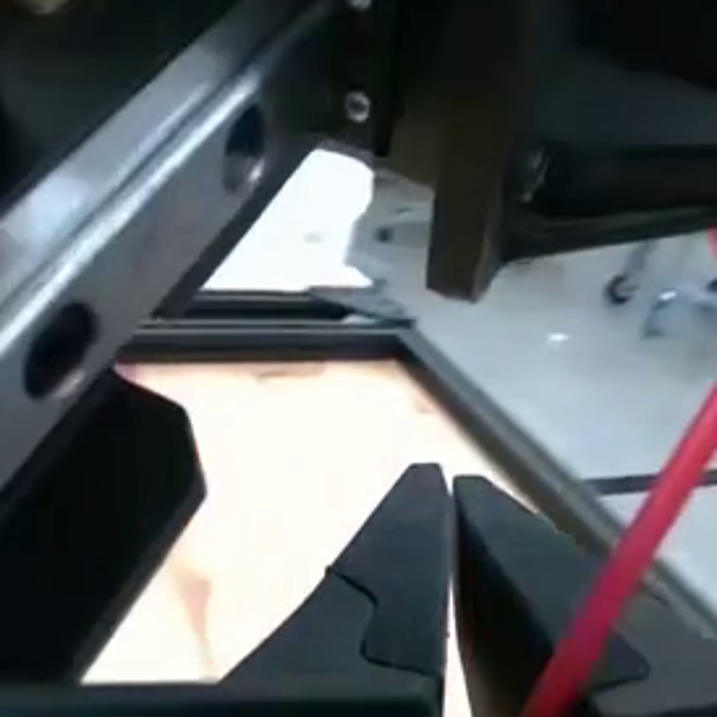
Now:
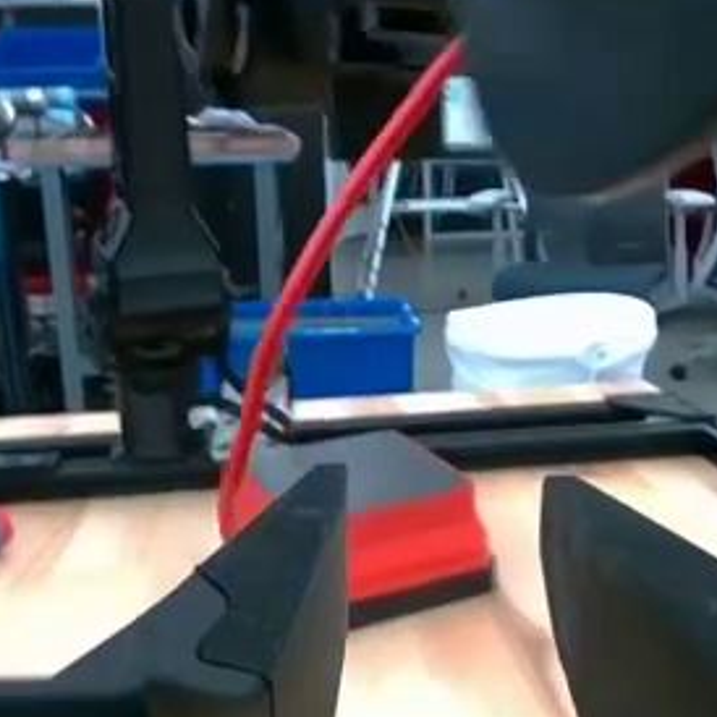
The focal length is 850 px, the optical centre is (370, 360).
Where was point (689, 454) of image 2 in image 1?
[384, 358]
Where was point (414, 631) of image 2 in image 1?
hidden
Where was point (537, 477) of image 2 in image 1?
[226, 375]
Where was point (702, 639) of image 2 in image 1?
on the gripper
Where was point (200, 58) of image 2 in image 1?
moved
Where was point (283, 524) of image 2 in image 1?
on the gripper
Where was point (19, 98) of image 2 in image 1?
out of view
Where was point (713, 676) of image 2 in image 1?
on the gripper
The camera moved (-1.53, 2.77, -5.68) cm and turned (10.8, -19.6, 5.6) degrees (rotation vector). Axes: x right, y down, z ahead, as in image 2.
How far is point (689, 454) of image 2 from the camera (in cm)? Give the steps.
Same point in image 1: (384, 358)
Lens distortion: small
With the camera's turn undone = (384, 358) rotated by (-10.8, 19.6, -5.6) degrees = (700, 510)
Parallax in y = 510 − 454 = 56 px
Pixels from centre = 510 − 360 = 150 px
Depth = (focal length × move down − pixels from centre × move ahead) ÷ parallax = (850 × 2.77 − 150 × (-5.68)) ÷ 56 = (2354.5 − (-852)) ÷ 56 = 3206.5 ÷ 56 = 57.3 cm
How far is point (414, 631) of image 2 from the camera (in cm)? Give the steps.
Same point in image 1: hidden, so can't triangulate
Estimated depth ≈ 37.8 cm
